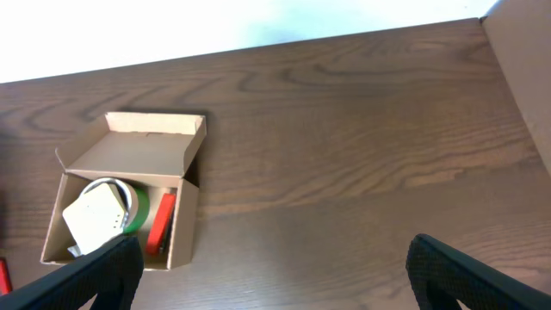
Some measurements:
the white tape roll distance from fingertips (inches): 16.7
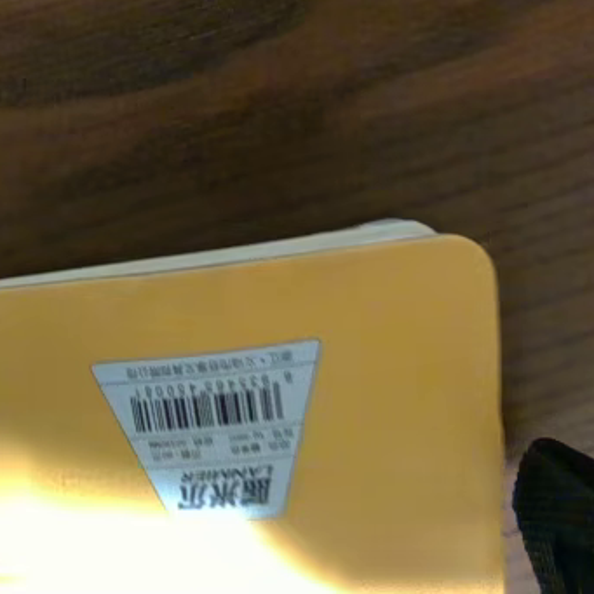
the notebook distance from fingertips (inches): 0.9
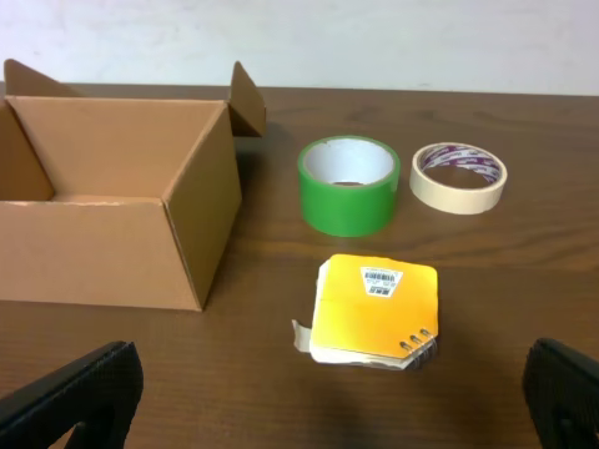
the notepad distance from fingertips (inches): 7.2
